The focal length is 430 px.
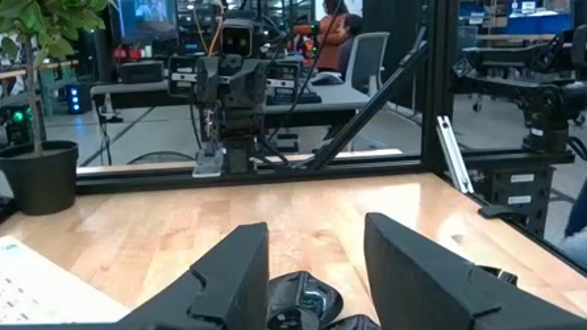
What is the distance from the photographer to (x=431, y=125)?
79.5cm

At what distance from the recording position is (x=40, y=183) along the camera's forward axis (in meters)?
0.635

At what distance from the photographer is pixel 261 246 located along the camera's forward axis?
87 millimetres

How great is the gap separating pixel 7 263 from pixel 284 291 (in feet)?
0.771

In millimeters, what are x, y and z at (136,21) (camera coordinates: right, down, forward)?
(-433, -395, 1140)

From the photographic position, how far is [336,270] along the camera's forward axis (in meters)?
0.492

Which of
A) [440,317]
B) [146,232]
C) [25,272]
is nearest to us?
[440,317]

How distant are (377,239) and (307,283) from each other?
331mm

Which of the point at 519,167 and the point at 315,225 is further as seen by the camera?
the point at 519,167

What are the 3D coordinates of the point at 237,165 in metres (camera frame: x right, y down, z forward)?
(-0.102, 0.000, 0.769)

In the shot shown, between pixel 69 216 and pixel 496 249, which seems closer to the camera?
pixel 496 249

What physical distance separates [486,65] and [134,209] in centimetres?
76.8

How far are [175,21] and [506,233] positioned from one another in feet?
4.441

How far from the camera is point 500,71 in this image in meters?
0.929

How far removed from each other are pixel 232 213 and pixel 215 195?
0.089 meters

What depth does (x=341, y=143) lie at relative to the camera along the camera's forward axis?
79.5cm

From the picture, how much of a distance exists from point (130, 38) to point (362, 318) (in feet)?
3.332

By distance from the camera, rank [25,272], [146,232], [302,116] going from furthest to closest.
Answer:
[302,116] → [146,232] → [25,272]

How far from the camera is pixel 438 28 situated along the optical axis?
744mm

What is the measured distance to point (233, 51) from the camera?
0.608 metres

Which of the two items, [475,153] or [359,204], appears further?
[475,153]

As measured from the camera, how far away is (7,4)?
521mm

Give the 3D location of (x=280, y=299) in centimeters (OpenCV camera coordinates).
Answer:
(-1.2, 12.3, 39.3)
